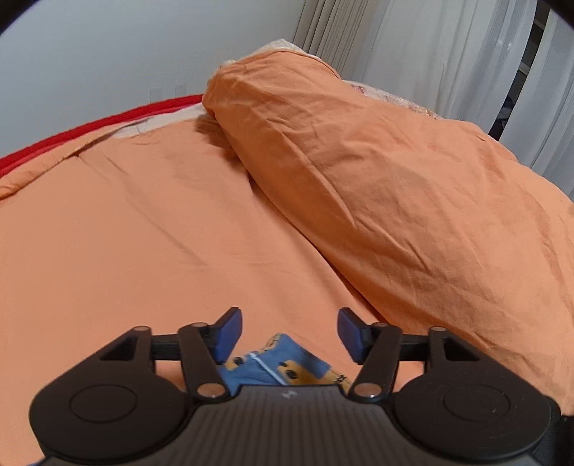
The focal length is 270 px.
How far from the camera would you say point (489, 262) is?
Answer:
19.6 cm or so.
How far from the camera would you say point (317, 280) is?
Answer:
26.8 cm or so.
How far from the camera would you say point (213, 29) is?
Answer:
113.5 cm or so.
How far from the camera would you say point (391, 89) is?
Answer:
154.1 cm or so.
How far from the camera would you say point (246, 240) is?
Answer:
28.1 cm or so.
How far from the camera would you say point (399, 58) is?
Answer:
139.4 cm or so.
